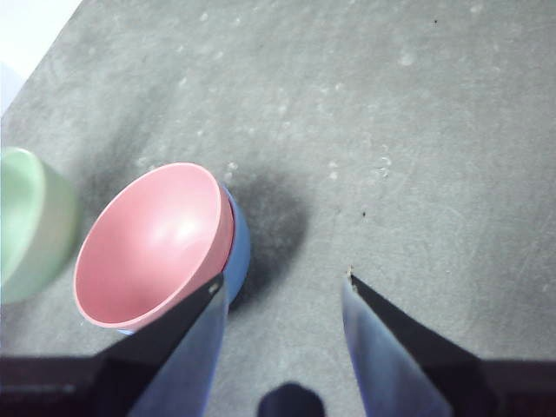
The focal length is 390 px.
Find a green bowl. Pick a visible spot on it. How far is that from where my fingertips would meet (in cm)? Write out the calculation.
Where the fingertips would meet: at (284, 282), depth: about 13.4 cm
Green bowl: at (41, 210), depth: about 32.4 cm
Forward = object depth - fingertip depth = 32.4 - 13.4 = 19.0 cm
Right of the fingertips: about -20.0 cm
Down from the fingertips: about -2.3 cm
Straight-line distance = sqrt(forward^2 + right^2 + down^2) = sqrt(19.0^2 + (-20.0)^2 + (-2.3)^2) = 27.7 cm
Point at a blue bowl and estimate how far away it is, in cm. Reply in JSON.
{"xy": [234, 273], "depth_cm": 31.0}
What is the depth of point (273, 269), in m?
0.365
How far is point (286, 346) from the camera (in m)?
0.327
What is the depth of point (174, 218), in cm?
39.4
